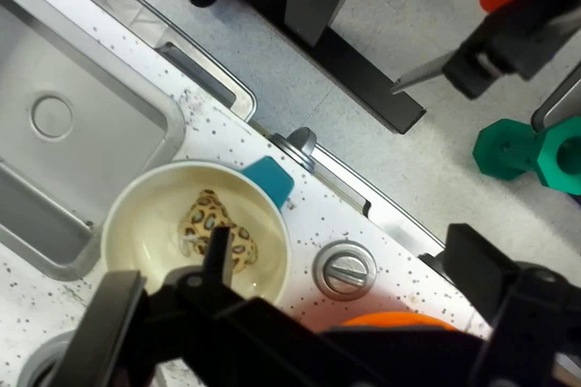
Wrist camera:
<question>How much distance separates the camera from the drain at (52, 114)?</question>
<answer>I'd estimate 388 mm.</answer>
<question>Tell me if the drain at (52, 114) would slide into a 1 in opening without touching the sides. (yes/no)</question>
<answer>no</answer>
